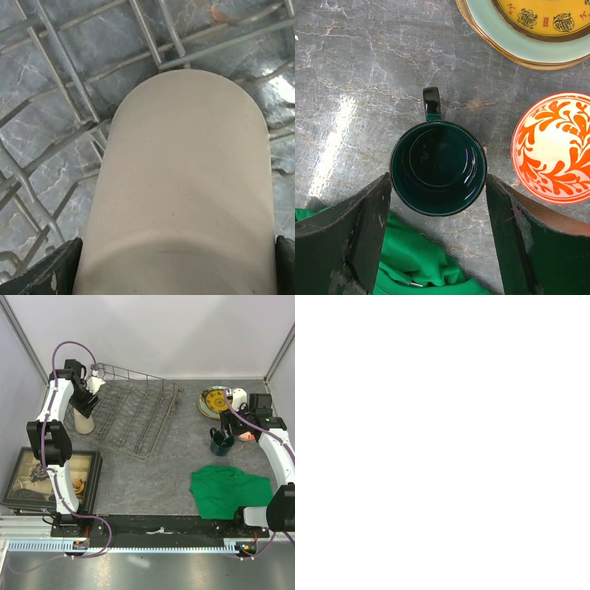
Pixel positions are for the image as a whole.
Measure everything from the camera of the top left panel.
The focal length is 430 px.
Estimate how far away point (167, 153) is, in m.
0.148
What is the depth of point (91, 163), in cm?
27.0
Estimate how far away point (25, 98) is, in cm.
25.2
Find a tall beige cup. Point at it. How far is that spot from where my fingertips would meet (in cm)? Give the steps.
Where the fingertips would meet: pixel (180, 246), depth ≈ 14.9 cm
Tall beige cup: pixel (179, 213), depth ≈ 12.4 cm
Forward = object depth - fingertip depth = 12.4 - 14.9 = -2.5 cm
Right of the fingertips ≈ 0.0 cm
Down from the fingertips ≈ -1.3 cm
Straight-line distance = √(forward² + right² + down²) = √((-2.5)² + 0.0² + (-1.3)²) = 2.8 cm
